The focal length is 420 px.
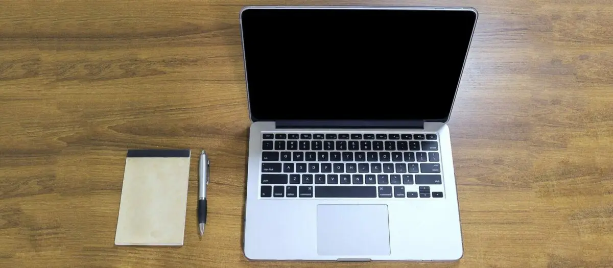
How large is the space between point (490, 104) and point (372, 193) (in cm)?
27

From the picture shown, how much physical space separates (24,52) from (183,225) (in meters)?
0.46

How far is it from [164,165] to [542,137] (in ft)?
2.00

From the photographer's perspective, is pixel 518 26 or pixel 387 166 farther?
pixel 518 26

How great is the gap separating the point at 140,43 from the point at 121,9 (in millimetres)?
92

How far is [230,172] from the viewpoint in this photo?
0.66 m

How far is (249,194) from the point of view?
63 cm

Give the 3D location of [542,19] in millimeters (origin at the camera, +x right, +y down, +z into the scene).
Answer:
(450, -218, 806)

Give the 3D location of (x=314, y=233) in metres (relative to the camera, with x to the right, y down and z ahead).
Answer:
(0.01, 0.14, 0.61)

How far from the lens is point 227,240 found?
0.62 meters

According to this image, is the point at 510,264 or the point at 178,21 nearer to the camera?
the point at 510,264

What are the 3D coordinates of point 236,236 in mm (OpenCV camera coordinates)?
(-102, 150, 618)

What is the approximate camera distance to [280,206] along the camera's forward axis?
62 cm

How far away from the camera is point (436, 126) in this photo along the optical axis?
2.24 ft

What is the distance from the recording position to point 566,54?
77cm

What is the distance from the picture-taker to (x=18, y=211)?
2.09ft

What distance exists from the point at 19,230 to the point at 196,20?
46 cm

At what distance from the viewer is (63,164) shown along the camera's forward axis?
2.20 ft

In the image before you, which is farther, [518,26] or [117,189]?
[518,26]

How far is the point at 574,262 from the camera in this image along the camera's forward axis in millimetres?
600
